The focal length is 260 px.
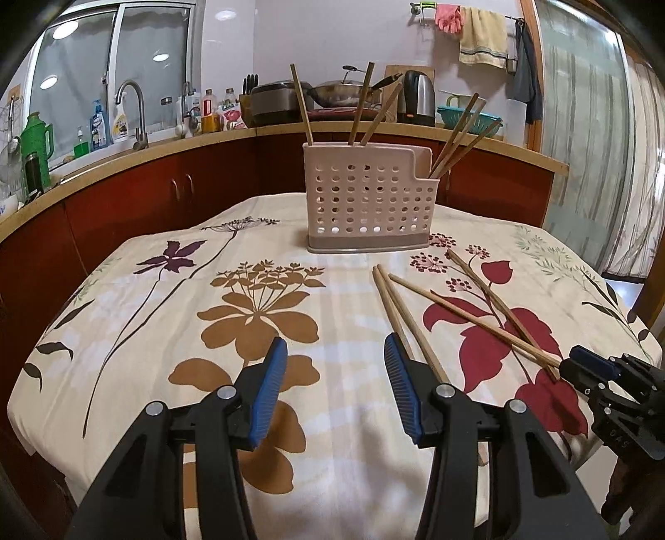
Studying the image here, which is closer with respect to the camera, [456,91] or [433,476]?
[433,476]

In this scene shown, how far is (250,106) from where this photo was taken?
38.43 inches

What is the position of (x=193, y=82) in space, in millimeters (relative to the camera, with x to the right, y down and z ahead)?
(-841, -1175, 999)

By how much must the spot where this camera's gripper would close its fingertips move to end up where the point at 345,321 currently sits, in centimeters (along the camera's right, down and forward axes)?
(1.1, 0.5, 11.0)

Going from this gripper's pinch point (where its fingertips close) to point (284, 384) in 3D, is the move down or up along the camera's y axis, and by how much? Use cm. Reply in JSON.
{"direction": "down", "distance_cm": 4.6}

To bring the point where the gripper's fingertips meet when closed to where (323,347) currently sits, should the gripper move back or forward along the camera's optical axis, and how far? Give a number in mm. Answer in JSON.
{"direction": "forward", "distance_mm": 83}

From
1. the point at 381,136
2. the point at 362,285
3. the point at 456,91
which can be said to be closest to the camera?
the point at 362,285

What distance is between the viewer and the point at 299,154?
87.2cm

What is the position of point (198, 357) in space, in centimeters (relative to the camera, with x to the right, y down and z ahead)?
(-12.1, 7.0, 19.6)

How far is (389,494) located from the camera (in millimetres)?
110

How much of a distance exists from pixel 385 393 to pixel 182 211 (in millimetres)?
827

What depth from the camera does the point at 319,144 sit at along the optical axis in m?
0.30

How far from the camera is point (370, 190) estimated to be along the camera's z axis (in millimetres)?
304

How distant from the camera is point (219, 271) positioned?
1.026 ft

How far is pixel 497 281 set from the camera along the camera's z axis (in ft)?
0.96

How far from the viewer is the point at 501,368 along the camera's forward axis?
18.3 cm

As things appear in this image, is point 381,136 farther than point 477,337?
Yes

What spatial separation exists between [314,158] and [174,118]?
4.403 feet

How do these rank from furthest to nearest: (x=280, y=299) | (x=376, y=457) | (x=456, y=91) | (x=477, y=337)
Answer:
(x=456, y=91), (x=280, y=299), (x=477, y=337), (x=376, y=457)

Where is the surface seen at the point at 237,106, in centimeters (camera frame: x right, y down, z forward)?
(-49.8, -88.9, 102.2)

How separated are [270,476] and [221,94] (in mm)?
1525

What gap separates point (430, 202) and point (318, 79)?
53.06 inches

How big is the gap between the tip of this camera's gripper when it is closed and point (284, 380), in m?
0.08

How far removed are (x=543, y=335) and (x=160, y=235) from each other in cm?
65.2

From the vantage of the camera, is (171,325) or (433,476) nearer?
(433,476)

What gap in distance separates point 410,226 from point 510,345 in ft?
0.69

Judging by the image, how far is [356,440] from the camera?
5.67 inches
